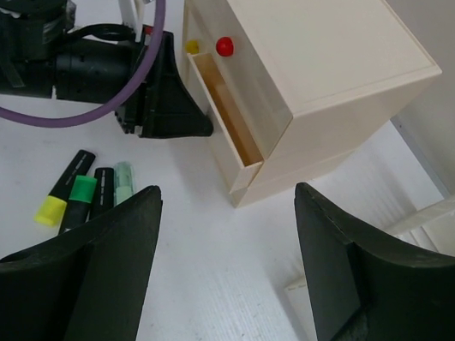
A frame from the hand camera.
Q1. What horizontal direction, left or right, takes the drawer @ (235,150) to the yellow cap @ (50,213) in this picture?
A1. left

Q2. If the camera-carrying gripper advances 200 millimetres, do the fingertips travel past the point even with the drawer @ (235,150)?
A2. yes

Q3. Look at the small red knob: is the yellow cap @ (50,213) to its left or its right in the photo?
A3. left

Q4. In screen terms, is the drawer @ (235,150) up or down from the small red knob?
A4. down

